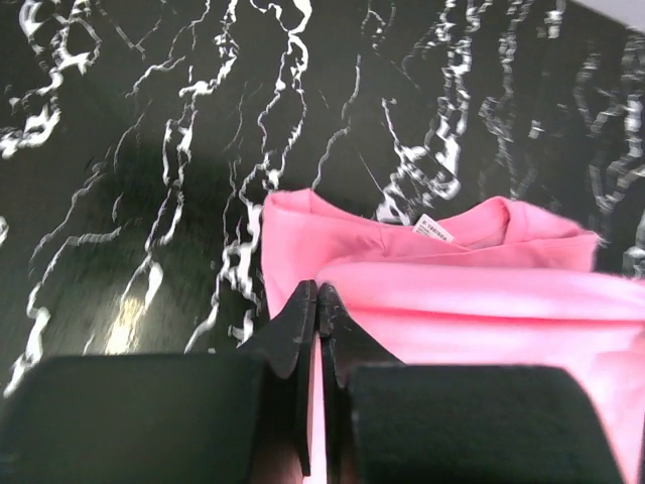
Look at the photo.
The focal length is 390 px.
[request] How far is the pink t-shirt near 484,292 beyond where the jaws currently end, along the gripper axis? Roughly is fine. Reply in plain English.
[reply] Approximately 44 mm.
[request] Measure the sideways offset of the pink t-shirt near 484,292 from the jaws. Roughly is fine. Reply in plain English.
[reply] Roughly 93 mm to the right.
